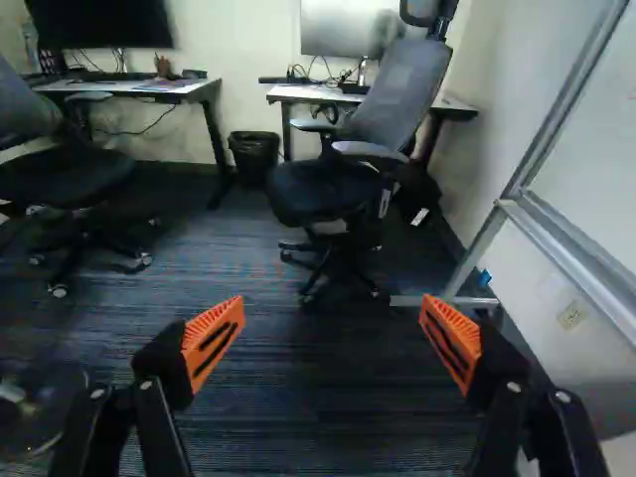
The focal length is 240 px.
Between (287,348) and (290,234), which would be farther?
(290,234)

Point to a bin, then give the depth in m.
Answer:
(255,149), 1.796 m

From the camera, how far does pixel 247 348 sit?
101.6 centimetres

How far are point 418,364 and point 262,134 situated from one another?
73.90 inches

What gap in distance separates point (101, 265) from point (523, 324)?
2.130m

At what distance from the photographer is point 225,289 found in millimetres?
1232

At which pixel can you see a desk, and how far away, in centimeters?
(289, 93), 136.4 centimeters

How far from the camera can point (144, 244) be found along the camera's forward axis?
4.682ft

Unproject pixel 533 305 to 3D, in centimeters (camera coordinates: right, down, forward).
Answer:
(87.6, 24.3, 99.3)

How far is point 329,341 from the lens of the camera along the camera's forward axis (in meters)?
1.060

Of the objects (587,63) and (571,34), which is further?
(571,34)

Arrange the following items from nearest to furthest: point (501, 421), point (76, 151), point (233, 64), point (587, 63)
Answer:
point (501, 421) → point (587, 63) → point (76, 151) → point (233, 64)

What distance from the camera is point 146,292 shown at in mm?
1185

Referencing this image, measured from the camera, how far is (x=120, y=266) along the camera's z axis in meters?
1.282

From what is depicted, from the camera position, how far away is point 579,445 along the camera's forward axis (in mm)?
79

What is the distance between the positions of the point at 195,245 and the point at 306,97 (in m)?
1.092

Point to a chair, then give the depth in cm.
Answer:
[333,189], 99.1 cm

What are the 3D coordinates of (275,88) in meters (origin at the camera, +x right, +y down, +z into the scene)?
(-0.309, -0.975, 1.446)

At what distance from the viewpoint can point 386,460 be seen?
0.769m

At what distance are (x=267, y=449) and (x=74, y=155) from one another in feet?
5.009
